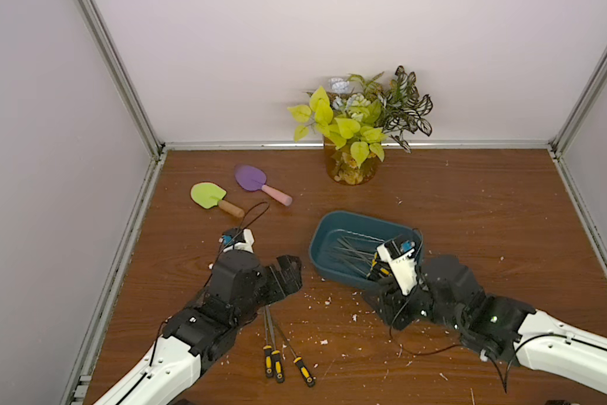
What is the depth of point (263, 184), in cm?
115.0
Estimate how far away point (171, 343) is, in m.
0.559
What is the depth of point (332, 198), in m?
1.134
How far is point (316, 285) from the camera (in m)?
0.967
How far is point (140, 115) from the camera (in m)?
1.156
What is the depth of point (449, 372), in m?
0.843
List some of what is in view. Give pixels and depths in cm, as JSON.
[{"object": "purple toy shovel", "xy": [254, 180], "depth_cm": 116.8}, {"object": "green toy shovel", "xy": [209, 196], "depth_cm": 112.6}, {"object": "amber vase with plants", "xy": [357, 114], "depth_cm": 103.8}]
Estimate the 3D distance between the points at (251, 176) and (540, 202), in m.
0.774
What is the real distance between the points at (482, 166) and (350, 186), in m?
0.386
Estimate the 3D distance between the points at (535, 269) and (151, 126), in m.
1.080
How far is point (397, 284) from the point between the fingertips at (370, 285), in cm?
10.1
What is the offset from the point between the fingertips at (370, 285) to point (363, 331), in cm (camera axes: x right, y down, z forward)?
-0.7, 11.9, 9.6
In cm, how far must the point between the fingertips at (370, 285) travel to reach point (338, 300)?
17.1
